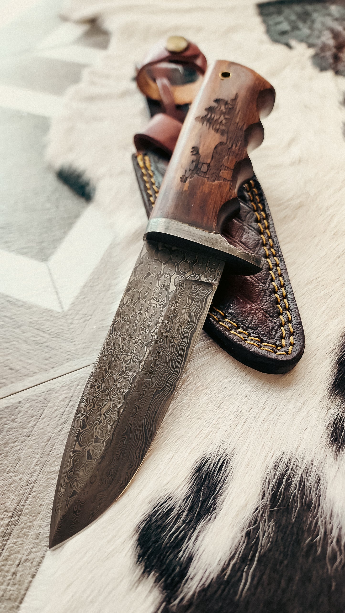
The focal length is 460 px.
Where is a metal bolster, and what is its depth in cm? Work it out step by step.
Pixel: (202, 241)
Edges: (148, 222), (262, 266)
Size in the image = √((262 - 148)² + (266 - 222)²) = 122 px
Real size ≈ 5.7 cm
Depth = focal length × real size / size in the image = 460 × 5.7 / 122 = 21.5 cm
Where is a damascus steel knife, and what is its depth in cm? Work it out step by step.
Pixel: (164, 296)
Edges: (57, 542), (248, 71)
Size in the image = √((248 - 57)² + (542 - 71)²) = 508 px
Real size ≈ 23.3 cm
Depth = focal length × real size / size in the image = 460 × 23.3 / 508 = 21.1 cm
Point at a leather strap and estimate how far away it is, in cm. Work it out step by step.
Pixel: (167, 95)
Edges: (155, 146), (188, 41)
Size in the image = √((188 - 155)² + (146 - 41)²) = 110 px
Real size ≈ 7.0 cm
Depth = focal length × real size / size in the image = 460 × 7.0 / 110 = 29.3 cm
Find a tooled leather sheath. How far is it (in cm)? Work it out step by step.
Pixel: (245, 298)
Edges: (160, 152), (289, 369)
Size in the image = √((289 - 160)² + (369 - 152)²) = 252 px
Real size ≈ 12.5 cm
Depth = focal length × real size / size in the image = 460 × 12.5 / 252 = 22.8 cm
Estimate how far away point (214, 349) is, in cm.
22.6
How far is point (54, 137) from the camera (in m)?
0.299
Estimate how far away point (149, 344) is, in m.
0.202
